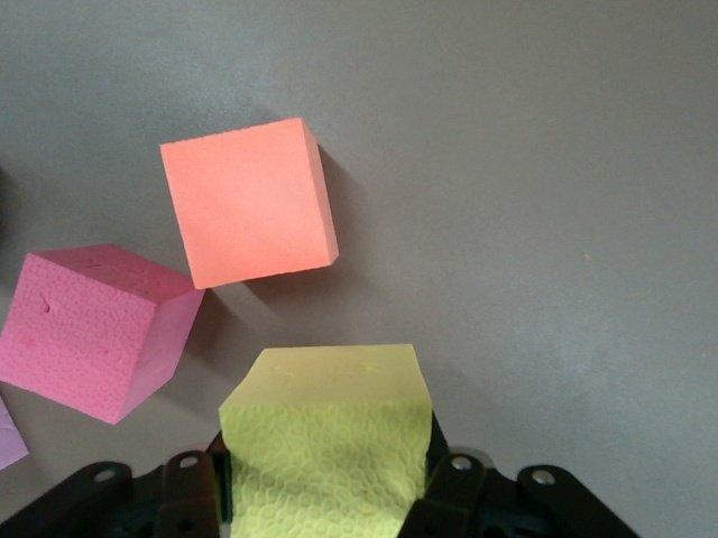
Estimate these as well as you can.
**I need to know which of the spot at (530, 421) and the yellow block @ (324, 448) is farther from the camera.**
spot at (530, 421)

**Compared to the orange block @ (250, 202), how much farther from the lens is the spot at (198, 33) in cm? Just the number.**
5.0

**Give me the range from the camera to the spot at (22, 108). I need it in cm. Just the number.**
23.5

